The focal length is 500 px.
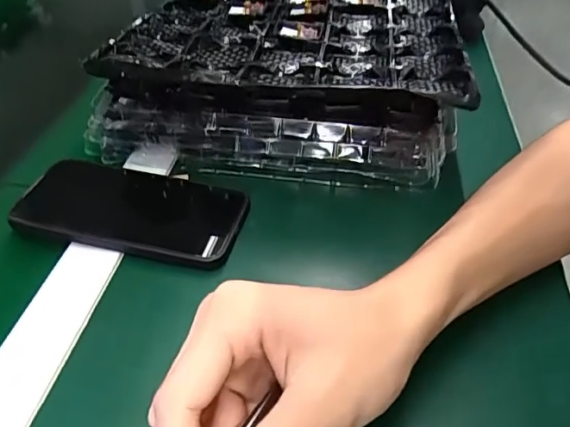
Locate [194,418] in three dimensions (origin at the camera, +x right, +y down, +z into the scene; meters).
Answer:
(-0.035, 0.079, 0.192)

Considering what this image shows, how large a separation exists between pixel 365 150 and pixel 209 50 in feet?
0.554

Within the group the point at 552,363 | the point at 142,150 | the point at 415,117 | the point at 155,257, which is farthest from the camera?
the point at 142,150

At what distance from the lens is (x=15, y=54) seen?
3.317ft

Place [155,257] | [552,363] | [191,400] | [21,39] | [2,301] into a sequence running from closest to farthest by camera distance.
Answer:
[191,400] → [552,363] → [155,257] → [21,39] → [2,301]

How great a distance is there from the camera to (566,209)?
314 mm

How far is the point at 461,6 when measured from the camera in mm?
560

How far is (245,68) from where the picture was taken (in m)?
0.395

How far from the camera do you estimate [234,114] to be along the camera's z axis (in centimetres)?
37.7

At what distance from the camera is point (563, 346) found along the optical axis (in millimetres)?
295

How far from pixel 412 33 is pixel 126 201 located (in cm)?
29.1

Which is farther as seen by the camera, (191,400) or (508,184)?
(508,184)

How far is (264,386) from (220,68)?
268mm

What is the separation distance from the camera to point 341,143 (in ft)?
1.218

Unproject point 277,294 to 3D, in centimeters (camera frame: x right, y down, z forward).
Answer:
(-0.3, 3.6, 22.4)

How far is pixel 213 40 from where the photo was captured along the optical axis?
17.74 inches

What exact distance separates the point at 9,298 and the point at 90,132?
41.90 inches

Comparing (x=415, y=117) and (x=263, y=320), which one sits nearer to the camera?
(x=263, y=320)

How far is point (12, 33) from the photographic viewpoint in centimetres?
98.7

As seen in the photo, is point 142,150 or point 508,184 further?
point 142,150

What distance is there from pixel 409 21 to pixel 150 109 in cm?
25.2

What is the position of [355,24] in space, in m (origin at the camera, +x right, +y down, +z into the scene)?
(0.066, -0.176, 0.473)

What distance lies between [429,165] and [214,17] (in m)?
0.258
